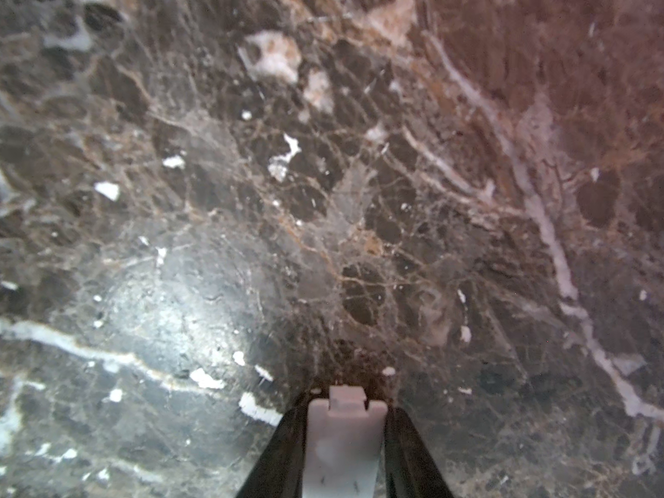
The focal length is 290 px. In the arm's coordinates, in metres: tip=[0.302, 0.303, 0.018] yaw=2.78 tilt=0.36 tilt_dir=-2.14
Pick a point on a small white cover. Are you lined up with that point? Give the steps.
Small white cover: pixel (345, 444)
Where the gripper would land: (339, 425)
Gap right in the image ≈ 0.001 m
Gap up in the image ≈ -0.002 m
Image right, in the arm's axes = (cos(yaw), sin(yaw)) = (cos(2.78), sin(2.78)) = (-0.935, 0.354)
Image up, in the arm's axes = (-sin(yaw), cos(yaw)) = (-0.354, -0.935)
Move = gap right × image right + gap up × image up = 0.001 × (-0.935, 0.354) + (-0.002) × (-0.354, -0.935) = (0.000, 0.002) m
Target = tip + move = (0.302, 0.303) + (0.000, 0.002) = (0.302, 0.305) m
Distance to move = √(0.000² + 0.002²) = 0.002 m
Lined up (within 0.02 m)? 0.002 < 0.02, so yes
